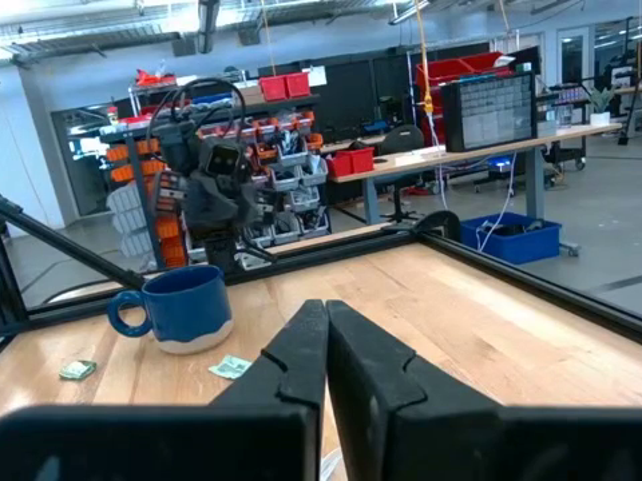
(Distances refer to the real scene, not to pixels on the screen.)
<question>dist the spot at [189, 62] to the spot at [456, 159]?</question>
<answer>roughly 3.67 metres</answer>
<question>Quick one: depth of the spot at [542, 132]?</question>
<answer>2.69 metres, roughly.</answer>
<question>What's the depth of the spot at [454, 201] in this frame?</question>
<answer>The depth is 4.15 metres.</answer>
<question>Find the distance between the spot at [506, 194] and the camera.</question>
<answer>4.06 metres from the camera.</answer>
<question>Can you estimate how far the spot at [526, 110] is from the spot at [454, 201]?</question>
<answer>I'd say 1.65 metres.</answer>
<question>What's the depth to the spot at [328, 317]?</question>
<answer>The spot at [328, 317] sits about 0.09 metres away.</answer>
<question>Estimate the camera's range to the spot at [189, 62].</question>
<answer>It's roughly 4.86 metres from the lens.</answer>
